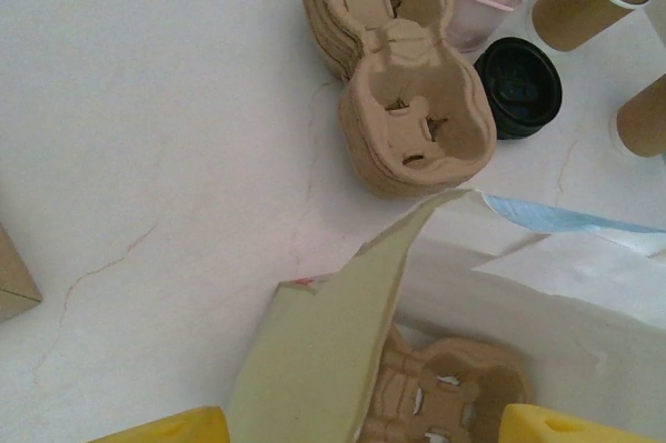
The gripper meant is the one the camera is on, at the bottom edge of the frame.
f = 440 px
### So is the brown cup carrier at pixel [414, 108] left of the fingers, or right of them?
To bring the tool in line with the brown cup carrier at pixel [414, 108], nudge it right.

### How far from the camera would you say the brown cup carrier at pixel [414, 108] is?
The picture puts the brown cup carrier at pixel [414, 108] at a depth of 359 millimetres.

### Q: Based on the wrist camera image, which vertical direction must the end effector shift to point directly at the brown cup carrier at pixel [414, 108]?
In the wrist camera image, pointing straight at the brown cup carrier at pixel [414, 108] requires the gripper to move up.

